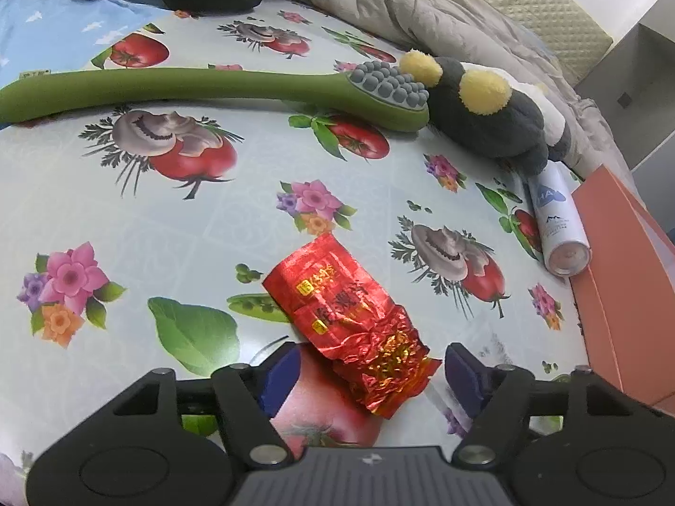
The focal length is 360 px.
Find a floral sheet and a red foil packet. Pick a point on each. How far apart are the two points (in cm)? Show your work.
Floral sheet: at (142, 223), depth ≈ 17.0 cm
Red foil packet: at (339, 306), depth ≈ 18.7 cm
Offset in the image plane ≈ 12.2 cm
Depth offset = 18.7 − 17.0 = 1.7 cm
Total distance = √(offset in the image plane² + depth offset²) = √(12.2² + 1.7²) = 12.3 cm
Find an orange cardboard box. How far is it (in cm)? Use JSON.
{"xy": [651, 338], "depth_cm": 26.0}
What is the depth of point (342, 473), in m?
0.06
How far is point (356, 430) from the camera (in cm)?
17.0
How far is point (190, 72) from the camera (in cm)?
22.6
